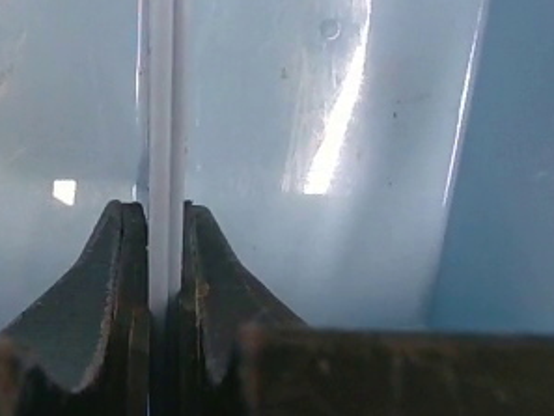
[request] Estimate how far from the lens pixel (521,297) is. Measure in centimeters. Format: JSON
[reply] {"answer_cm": 17.8}
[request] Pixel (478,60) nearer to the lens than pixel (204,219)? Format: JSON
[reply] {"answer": false}
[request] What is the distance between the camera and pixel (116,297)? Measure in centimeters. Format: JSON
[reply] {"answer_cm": 9.5}
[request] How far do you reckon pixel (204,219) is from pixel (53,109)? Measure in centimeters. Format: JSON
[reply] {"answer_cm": 5.6}
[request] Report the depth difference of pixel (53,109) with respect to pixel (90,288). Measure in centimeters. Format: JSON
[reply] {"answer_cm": 6.9}
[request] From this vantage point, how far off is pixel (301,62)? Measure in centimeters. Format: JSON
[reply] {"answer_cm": 17.2}
